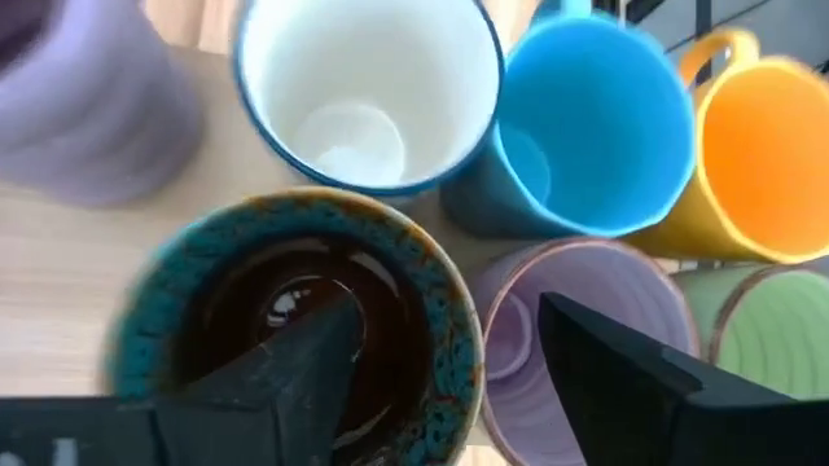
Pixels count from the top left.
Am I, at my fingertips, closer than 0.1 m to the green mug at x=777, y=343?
Nope.
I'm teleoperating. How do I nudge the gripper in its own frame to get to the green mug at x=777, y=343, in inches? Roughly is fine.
6 in right, 2 in down, 2 in forward.
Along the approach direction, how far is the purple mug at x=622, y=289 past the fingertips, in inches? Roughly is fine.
2 in.
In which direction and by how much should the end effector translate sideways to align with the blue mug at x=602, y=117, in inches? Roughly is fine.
3 in right.
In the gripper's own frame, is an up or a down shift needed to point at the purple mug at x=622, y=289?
Down.
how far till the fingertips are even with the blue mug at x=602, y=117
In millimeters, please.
110 mm.
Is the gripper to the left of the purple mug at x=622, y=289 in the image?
Yep.
